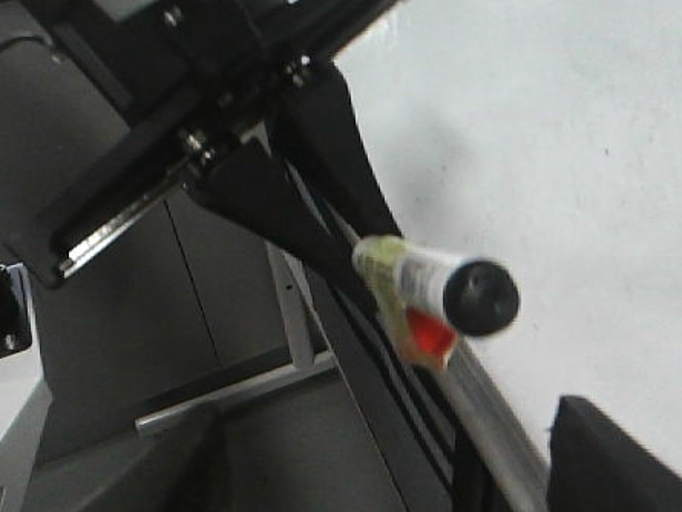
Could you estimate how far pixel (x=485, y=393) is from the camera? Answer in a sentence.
Looking through the camera, pixel (x=485, y=393) is about 11.6 inches away.
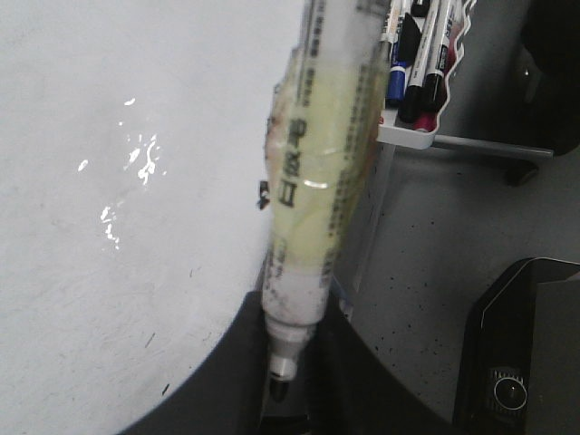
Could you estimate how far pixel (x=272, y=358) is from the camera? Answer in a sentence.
Looking through the camera, pixel (x=272, y=358) is about 3.9 inches away.
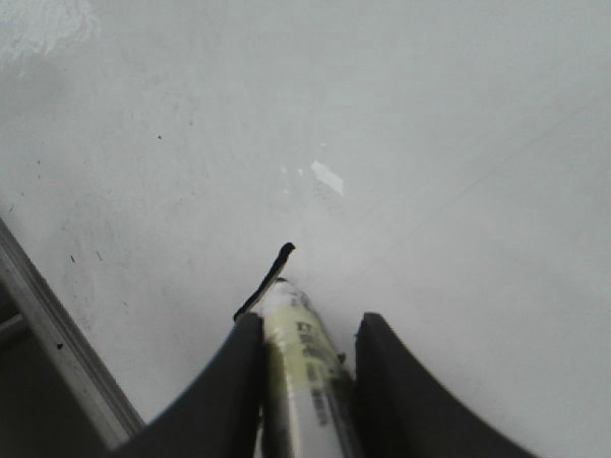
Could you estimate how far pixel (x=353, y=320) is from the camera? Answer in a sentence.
Looking through the camera, pixel (x=353, y=320) is about 6.5 inches away.
